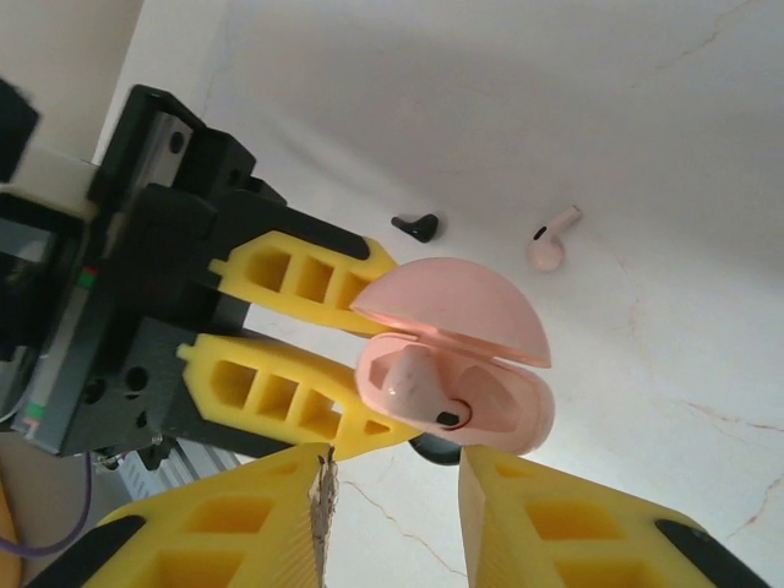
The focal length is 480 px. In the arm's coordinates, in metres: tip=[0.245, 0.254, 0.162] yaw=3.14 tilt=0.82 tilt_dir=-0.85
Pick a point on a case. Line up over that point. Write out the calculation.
Case: at (478, 368)
Spot straight below the gripper: (588, 402)
Gap right in the image ≈ 0.008 m (as if seen from straight overhead; perspective puts the point's pixel left of the landing spot)
Gap up in the image ≈ 0.019 m
Image right, in the arm's axes = (cos(yaw), sin(yaw)) = (cos(3.14), sin(3.14)) = (-1.000, 0.002)
Image up, in the arm's axes = (-sin(yaw), cos(yaw)) = (-0.002, -1.000)
Move = gap right * image right + gap up * image up = 0.008 * (-1.000, 0.002) + 0.019 * (-0.002, -1.000) = (-0.008, -0.019) m
Goal = tip + move = (0.245, 0.254) + (-0.008, -0.019) = (0.237, 0.235) m
Length of the move = sqrt((-0.008)^2 + (-0.019)^2) = 0.021 m
Lined up before moving (within 0.02 m)? 0.021 >= 0.02, so no
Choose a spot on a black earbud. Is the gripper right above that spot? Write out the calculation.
Black earbud: at (418, 227)
Spot straight below the gripper: (588, 402)
Gap right in the image ≈ -0.082 m
Gap up in the image ≈ 0.090 m
Image right, in the arm's axes = (cos(yaw), sin(yaw)) = (cos(3.14), sin(3.14)) = (-1.000, 0.002)
Image up, in the arm's axes = (-sin(yaw), cos(yaw)) = (-0.002, -1.000)
Move = gap right * image right + gap up * image up = -0.082 * (-1.000, 0.002) + 0.090 * (-0.002, -1.000) = (0.082, -0.090) m
Goal = tip + move = (0.245, 0.254) + (0.082, -0.090) = (0.327, 0.164) m
Length of the move = sqrt(0.082^2 + (-0.090)^2) = 0.122 m
Lined up (within 0.02 m)? 0.122 >= 0.02, so no
